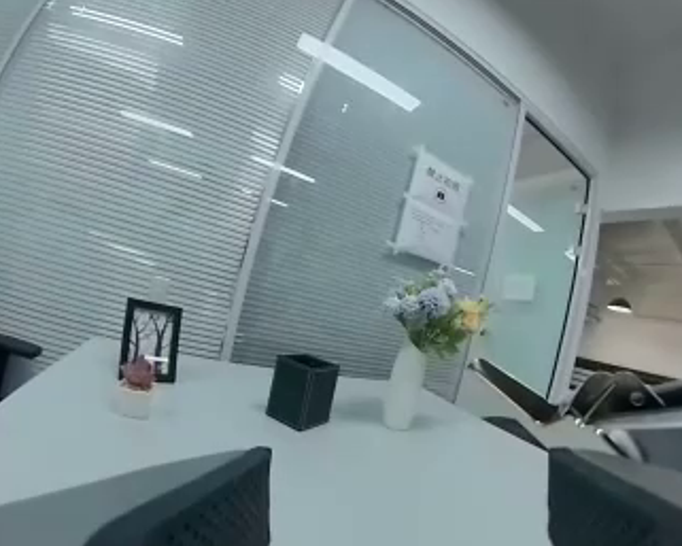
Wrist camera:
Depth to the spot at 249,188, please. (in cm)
110 cm

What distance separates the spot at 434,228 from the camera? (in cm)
137 cm

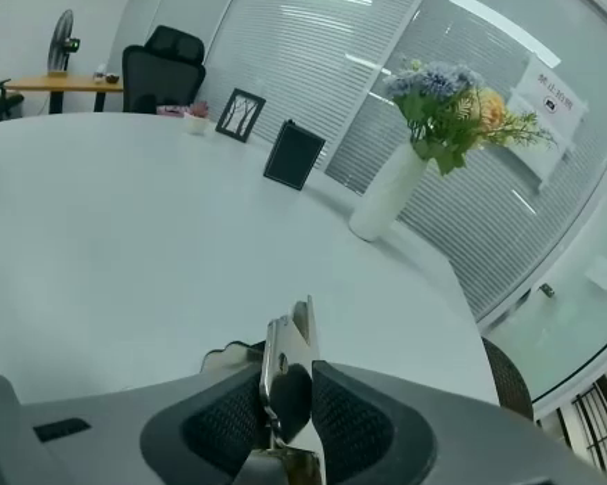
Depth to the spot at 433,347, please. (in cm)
22 cm

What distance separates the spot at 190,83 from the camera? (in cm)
104 cm

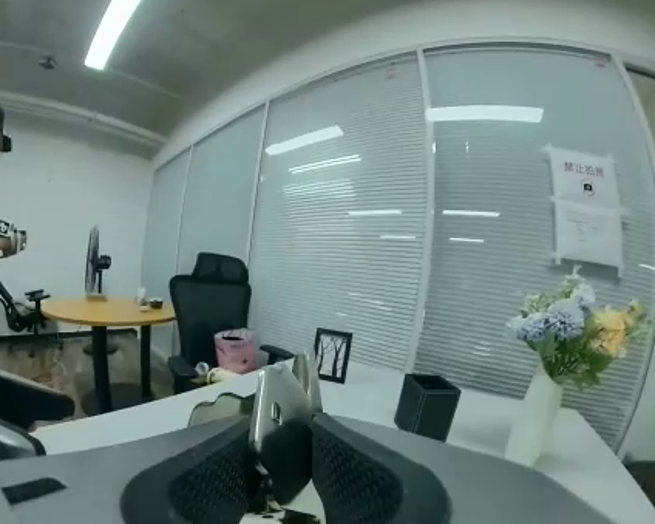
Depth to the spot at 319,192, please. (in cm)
132 cm

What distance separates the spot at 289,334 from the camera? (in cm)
127 cm

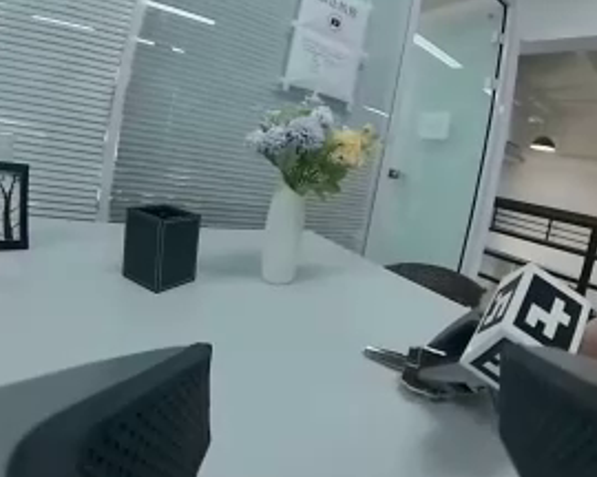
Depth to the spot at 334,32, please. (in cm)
116 cm

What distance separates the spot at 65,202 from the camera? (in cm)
93 cm

